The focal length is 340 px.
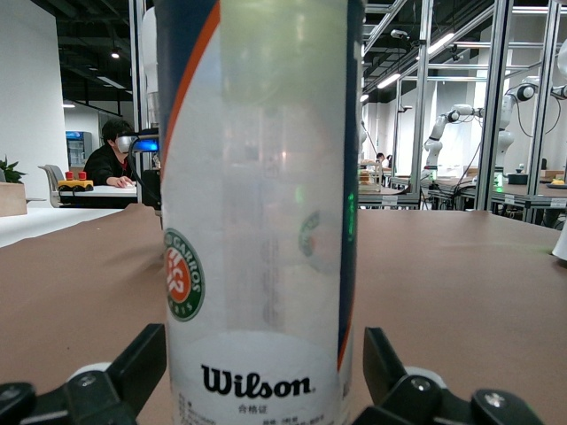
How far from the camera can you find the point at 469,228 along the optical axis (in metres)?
0.845

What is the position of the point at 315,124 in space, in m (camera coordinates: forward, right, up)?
(0.097, 0.008, 0.026)

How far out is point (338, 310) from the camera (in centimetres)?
11.3

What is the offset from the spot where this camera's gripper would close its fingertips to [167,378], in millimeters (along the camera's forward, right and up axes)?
(83, -75, -55)

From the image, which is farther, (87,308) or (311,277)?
(87,308)

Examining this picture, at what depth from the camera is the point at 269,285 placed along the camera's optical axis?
0.102 meters

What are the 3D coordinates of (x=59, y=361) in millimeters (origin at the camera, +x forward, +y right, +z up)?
(267, -178, -114)

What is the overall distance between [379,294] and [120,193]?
1.611 meters

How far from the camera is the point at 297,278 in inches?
4.04

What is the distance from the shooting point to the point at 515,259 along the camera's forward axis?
574 mm

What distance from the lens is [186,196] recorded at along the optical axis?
10.3 centimetres

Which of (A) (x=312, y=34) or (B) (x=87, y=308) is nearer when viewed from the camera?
(A) (x=312, y=34)

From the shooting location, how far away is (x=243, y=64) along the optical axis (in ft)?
0.299

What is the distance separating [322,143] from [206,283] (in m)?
0.054

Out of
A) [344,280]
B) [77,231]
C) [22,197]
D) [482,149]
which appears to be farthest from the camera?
[482,149]

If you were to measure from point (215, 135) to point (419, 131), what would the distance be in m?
1.994

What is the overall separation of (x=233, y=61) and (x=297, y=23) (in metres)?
0.020

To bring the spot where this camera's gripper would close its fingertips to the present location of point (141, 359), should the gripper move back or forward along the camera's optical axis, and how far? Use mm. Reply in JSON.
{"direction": "back", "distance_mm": 38}

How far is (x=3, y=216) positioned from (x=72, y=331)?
3.012 feet

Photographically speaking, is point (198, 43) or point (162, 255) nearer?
point (198, 43)

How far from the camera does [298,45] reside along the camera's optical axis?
0.299ft

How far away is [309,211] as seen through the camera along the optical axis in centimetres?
10.0

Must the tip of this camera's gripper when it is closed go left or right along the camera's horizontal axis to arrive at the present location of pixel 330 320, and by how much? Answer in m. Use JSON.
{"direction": "right", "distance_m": 0.024}

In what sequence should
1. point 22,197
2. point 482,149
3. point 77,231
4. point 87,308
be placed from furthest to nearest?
point 482,149
point 22,197
point 77,231
point 87,308

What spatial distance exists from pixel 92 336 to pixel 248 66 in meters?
0.306

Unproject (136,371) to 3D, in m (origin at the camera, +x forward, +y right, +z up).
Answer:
(0.122, -0.054, -0.056)

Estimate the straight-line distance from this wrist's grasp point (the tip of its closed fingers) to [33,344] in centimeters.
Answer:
24.5
